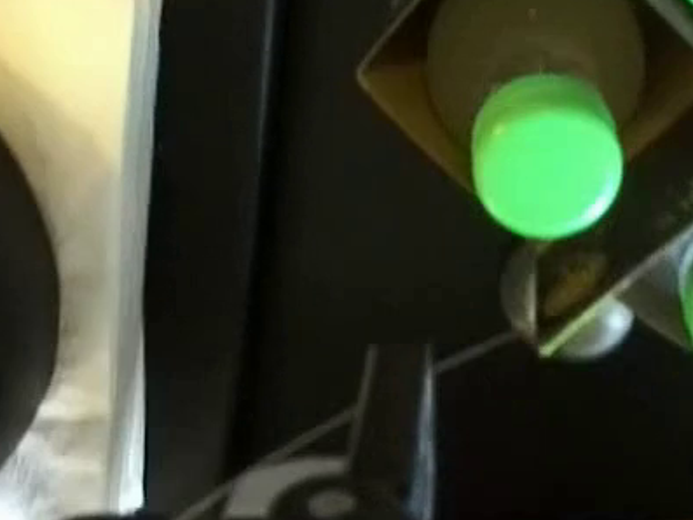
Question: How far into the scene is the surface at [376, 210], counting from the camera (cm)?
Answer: The camera is 39.8 centimetres from the surface at [376, 210].

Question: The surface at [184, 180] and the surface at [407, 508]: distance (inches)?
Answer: Roughly 9.6 inches.

